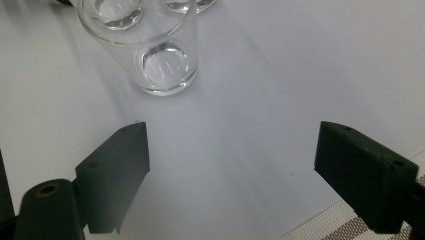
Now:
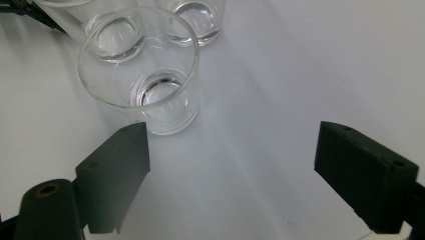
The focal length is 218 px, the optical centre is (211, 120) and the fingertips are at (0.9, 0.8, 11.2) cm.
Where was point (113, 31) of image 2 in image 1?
[112, 1]
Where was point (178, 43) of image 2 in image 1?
[177, 11]
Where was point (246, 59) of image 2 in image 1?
[243, 23]
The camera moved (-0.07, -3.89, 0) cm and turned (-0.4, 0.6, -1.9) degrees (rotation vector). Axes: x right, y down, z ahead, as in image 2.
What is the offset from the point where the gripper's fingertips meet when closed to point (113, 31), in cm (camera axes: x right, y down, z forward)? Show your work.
Match in image 1: (112, 1)
Lens distortion: small
Without the rotation = (112, 1) rotated by (0.4, -0.6, 1.9) degrees = (113, -5)
Disparity in y = -5 - 31 = -36 px
Pixels from centre = -5 - 120 = -125 px
Depth = (focal length · move down - pixels from centre · move ahead) / disparity = (218 · (-3.89) - (-125) · 0) / (-36) = (-848.02 - 0) / (-36) = -848.02 / (-36) = 23.6 cm
Right of the camera = (x - centre x) · depth / focal length = (113 - 211) · 23.6 / 218 = -10.6 cm
Down from the camera = (y - centre y) · depth / focal length = (31 - 120) · 23.6 / 218 = -9.6 cm
Offset = (right, down, depth) - fingertips = (-10.6, -9.6, 23.6) - (0.9, 0.8, 11.2) = (-11.5, -10.4, 12.4) cm
Would closing now pinch that exact spot? no
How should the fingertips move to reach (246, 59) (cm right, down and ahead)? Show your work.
Match in image 1: (243, 23)
Lens distortion: small
Without the rotation = (243, 23) rotated by (0.4, -0.6, 1.9) degrees = (244, 22)
Disparity in y = 22 - 59 = -37 px
Pixels from centre = 22 - 120 = -98 px
Depth = (focal length · move down - pixels from centre · move ahead) / disparity = (218 · (-3.89) - (-98) · 0) / (-37) = (-848.02 - 0) / (-37) = -848.02 / (-37) = 22.9 cm
Right of the camera = (x - centre x) · depth / focal length = (246 - 211) · 22.9 / 218 = 3.7 cm
Down from the camera = (y - centre y) · depth / focal length = (59 - 120) · 22.9 / 218 = -6.4 cm
Offset = (right, down, depth) - fingertips = (3.7, -6.4, 22.9) - (0.9, 0.8, 11.2) = (2.8, -7.2, 11.7) cm
Would closing now pinch that exact spot? no
